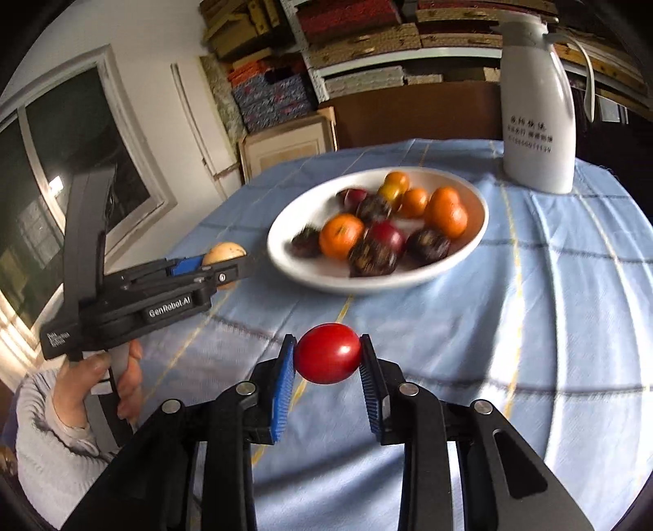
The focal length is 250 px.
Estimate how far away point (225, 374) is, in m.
0.21
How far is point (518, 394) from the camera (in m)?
0.12
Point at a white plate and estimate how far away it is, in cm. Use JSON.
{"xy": [314, 207], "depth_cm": 36.3}
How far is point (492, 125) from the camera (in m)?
0.78
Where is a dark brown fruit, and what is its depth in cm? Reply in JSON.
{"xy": [427, 246], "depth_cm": 21.0}
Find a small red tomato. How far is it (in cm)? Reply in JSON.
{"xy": [327, 354], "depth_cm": 10.5}
